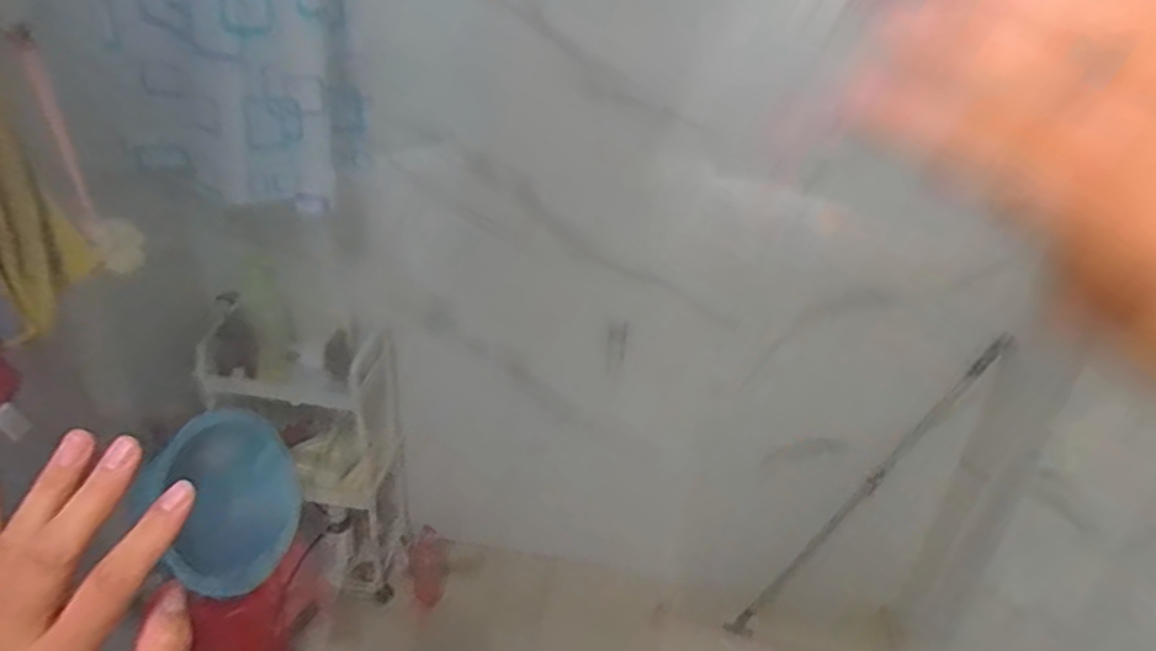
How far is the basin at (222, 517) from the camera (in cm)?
151.2
